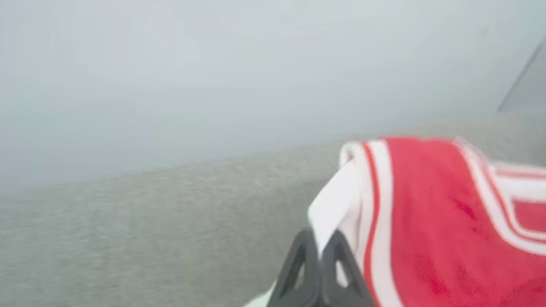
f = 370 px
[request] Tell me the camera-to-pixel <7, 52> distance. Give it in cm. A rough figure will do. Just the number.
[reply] 31
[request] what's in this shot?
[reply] A red and white striped cloth lies on a grey surface in front of a pale background, with a dark gripper at the bottom edge.
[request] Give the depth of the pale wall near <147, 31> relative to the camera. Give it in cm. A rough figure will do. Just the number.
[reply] 31
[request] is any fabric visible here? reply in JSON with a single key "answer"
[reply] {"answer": "yes"}
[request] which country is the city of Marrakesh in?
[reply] Marrakesh is in Morocco.
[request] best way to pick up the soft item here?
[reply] Pinch a raised fold or edge of the cloth between the fingers and lift slowly so it doesn't slip out.
